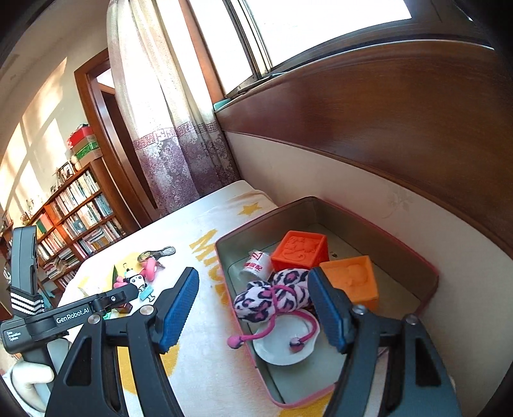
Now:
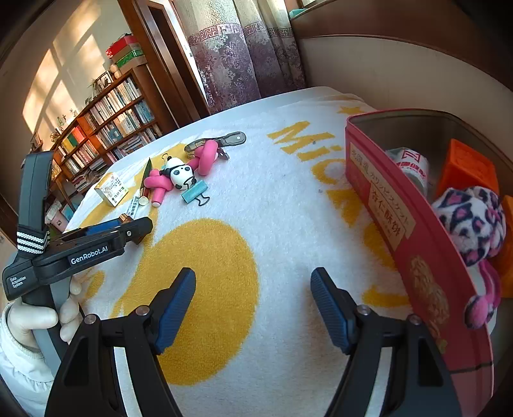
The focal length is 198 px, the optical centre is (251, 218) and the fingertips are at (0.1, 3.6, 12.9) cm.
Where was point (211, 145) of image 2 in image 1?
[152, 262]
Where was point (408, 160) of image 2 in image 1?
[250, 261]
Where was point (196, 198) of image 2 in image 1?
[147, 297]
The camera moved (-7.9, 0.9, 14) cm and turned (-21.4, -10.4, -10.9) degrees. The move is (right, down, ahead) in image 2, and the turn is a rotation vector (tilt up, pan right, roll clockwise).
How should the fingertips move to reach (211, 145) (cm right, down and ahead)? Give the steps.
In image 1: (152, 262)
Lens distortion: too large to triangulate
Depth by eye ≈ 22.6 cm
Right of the camera ≈ -4.9 cm
Down from the camera ≈ -8.9 cm
Offset = (right, down, depth) − fingertips = (-4.9, -8.9, 22.6) − (0.1, 3.6, 12.9) = (-5.0, -12.5, 9.7) cm
Between the fingers? no
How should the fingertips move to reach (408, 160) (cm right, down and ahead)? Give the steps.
In image 1: (250, 261)
Lens distortion: too large to triangulate
Depth by eye ≈ 11.3 cm
Right of the camera ≈ 12.3 cm
Down from the camera ≈ -4.6 cm
Offset = (right, down, depth) − fingertips = (12.3, -4.6, 11.3) − (0.1, 3.6, 12.9) = (12.2, -8.2, -1.6) cm
Between the fingers? no
